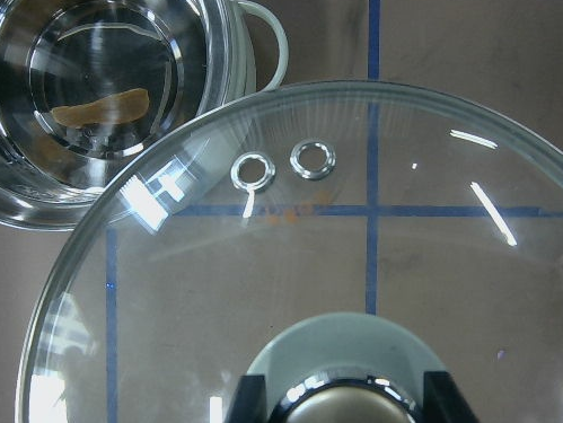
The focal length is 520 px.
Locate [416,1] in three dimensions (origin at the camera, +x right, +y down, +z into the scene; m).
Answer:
(0.121, -0.187, 0.457)

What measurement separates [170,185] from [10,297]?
0.357 metres

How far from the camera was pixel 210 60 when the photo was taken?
1.137 ft

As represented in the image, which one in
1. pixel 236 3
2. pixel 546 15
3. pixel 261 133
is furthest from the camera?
pixel 546 15

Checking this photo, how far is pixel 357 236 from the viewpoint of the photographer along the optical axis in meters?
0.447

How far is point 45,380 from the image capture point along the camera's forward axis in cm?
20.6

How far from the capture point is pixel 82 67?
0.438m

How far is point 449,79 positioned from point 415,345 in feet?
1.189

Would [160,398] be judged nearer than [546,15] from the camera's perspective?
Yes

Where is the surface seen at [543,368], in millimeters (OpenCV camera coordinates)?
(239, 144, 467)

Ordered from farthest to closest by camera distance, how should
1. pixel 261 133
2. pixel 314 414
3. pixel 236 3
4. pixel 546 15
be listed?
pixel 546 15, pixel 236 3, pixel 261 133, pixel 314 414

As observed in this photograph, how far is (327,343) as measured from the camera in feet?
0.499

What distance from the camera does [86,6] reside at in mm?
428

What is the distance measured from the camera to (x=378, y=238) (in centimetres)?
44.9

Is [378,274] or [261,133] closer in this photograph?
[261,133]

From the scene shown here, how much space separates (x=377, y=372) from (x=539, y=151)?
0.109m

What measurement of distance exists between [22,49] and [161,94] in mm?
116

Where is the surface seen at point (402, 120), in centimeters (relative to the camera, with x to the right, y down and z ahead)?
(4.9, -3.7, 20.7)

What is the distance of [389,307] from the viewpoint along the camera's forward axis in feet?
1.494

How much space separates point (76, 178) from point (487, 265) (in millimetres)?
352

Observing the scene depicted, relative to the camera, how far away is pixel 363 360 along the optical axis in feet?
0.478

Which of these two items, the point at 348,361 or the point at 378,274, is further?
the point at 378,274

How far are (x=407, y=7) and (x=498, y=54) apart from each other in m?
0.091
